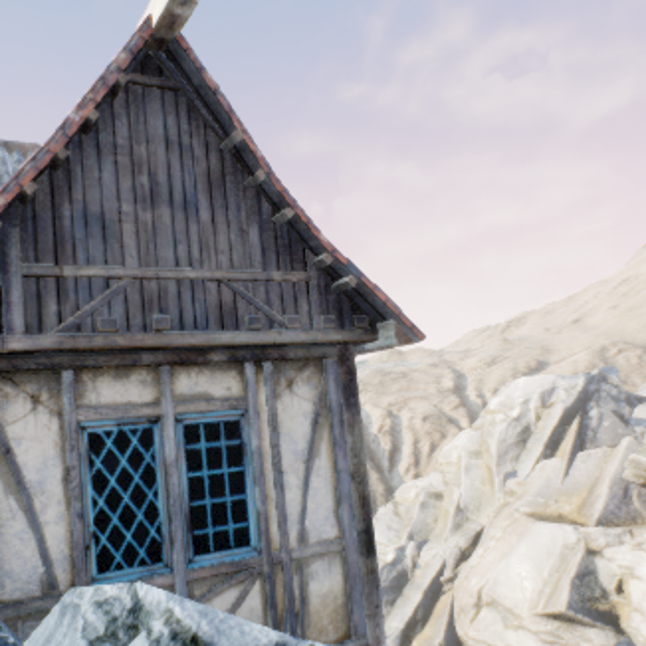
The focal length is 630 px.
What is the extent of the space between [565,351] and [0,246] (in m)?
56.7

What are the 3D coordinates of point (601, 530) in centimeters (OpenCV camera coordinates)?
(1061, 818, 2673)

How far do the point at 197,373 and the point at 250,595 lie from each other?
81.3 inches

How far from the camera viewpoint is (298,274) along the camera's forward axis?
6271 mm

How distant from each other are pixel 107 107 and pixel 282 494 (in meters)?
3.85

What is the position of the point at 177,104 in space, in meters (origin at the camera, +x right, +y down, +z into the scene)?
(-1.38, -2.03, 5.86)

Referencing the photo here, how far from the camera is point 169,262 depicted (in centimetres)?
553

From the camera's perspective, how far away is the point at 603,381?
3290 centimetres

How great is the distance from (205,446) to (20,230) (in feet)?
8.00

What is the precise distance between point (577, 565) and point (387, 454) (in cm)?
1694

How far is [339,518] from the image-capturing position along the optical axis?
6270 millimetres

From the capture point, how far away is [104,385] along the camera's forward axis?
16.9 ft

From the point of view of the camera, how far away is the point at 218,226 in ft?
19.3

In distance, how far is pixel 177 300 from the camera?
5509 mm

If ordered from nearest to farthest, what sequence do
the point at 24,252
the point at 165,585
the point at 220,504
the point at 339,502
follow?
the point at 24,252 < the point at 165,585 < the point at 220,504 < the point at 339,502

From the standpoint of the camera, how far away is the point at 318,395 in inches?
251

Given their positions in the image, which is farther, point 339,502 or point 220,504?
point 339,502

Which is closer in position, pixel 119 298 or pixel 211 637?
pixel 211 637

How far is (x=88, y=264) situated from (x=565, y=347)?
57.7 meters

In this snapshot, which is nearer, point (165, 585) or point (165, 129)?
point (165, 585)

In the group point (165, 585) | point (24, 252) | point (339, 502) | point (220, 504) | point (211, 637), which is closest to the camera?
point (211, 637)

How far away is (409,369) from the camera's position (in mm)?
61870

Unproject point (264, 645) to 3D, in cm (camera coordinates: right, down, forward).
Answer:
(-24, 130, 249)
